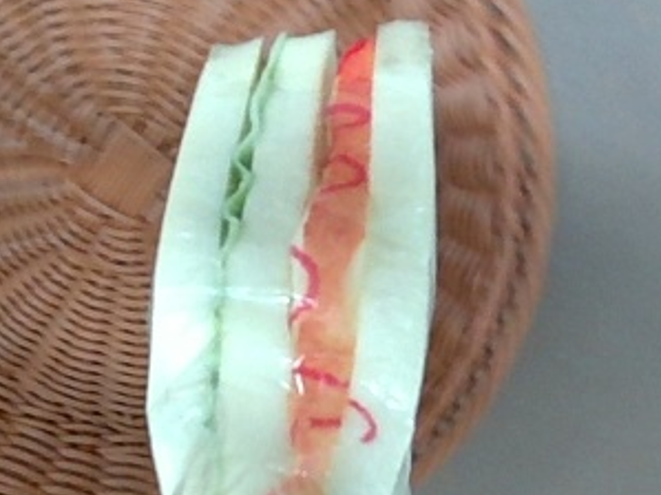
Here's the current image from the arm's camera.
Now find how far the surface at (469, 237) is from the surface at (387, 465).
=> 6.6 in
Which has more distance from the camera: the surface at (155, 69) or the surface at (195, 356)?
=> the surface at (155, 69)
How far from the camera would you say the surface at (372, 29) is?
=> 11.6 in
What's the camera depth reading for the surface at (469, 237)?
=> 11.3 in
Estimate the camera's range to the surface at (387, 465).
=> 5.1 in
Depth-wise, the surface at (432, 34) or the surface at (330, 432): which comes first?
=> the surface at (330, 432)
how far away is the surface at (432, 34) from the surface at (195, 356)
=> 6.9 in
